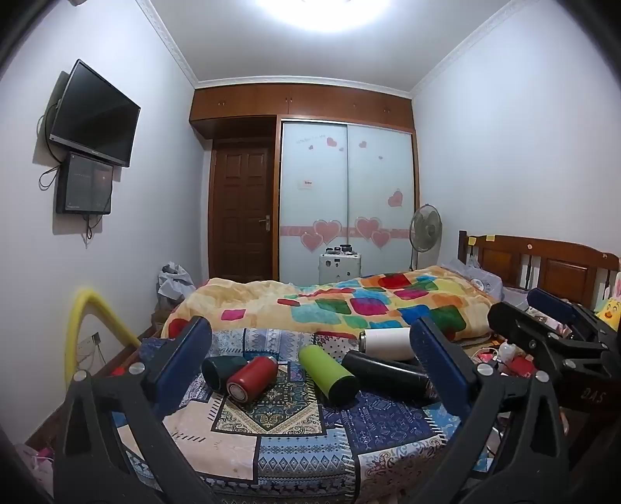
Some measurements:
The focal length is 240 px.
Query: how much behind the spot at x=133, y=150 is the spot at x=429, y=233
Report lengths in m. A rough figure will do.
Result: around 0.7 meters
Query: Please report how much more distance separates the camera from the spot at x=304, y=240 than from the spot at x=311, y=303. Report lengths in m. A rough figure will do.
Result: around 1.4 meters
Query: Depth check: is the spot at x=167, y=170 in front of the spot at x=231, y=259 from the camera's point of view? Return a boolean.
Result: true
Query: What depth does the camera see the spot at x=248, y=53 at in m? A rough figure will do.
Result: around 1.7 meters
